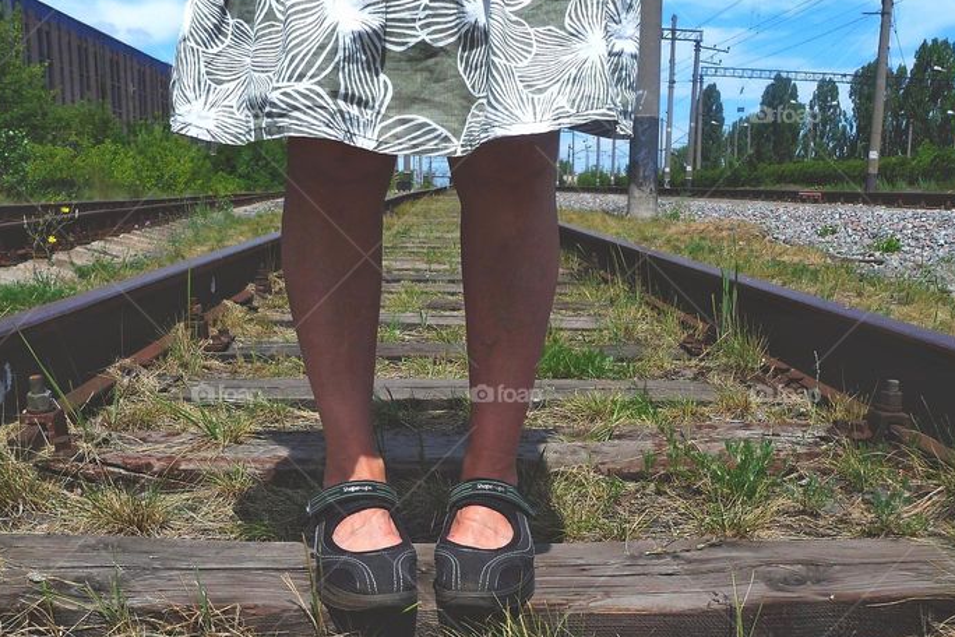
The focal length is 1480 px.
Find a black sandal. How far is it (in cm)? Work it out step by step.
Pixel: (479, 565)
Edges: (476, 613), (497, 481)
Size in pixels = √((497 − 476)² + (613 − 481)²) = 134 px
True size ≈ 12.8 cm
Distance = focal length × true size ÷ size in pixels = 1480 × 12.8 ÷ 134 = 141.4 cm
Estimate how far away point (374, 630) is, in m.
1.422
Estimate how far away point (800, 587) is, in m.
1.470
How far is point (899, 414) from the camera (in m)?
1.973
